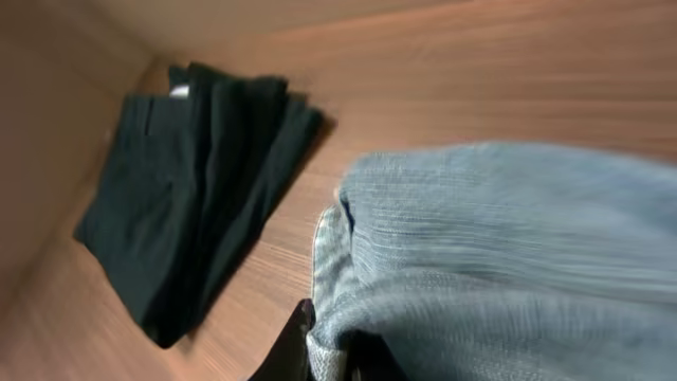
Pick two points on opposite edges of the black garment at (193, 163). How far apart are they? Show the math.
Real size ≈ 22.9 cm
Edges: (119, 296), (241, 79)
Size in the image = √((241 − 119)² + (296 − 79)²) = 249 px
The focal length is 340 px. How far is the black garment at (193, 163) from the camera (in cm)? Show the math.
Depth = focal length × real size ÷ size in the image = 340 × 22.9 ÷ 249 = 31.3 cm
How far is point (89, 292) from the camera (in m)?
0.431
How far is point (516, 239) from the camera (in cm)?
17.2
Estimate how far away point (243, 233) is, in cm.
29.9
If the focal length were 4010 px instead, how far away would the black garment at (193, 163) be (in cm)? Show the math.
Depth = focal length × real size ÷ size in the image = 4010 × 22.9 ÷ 249 = 368.8 cm
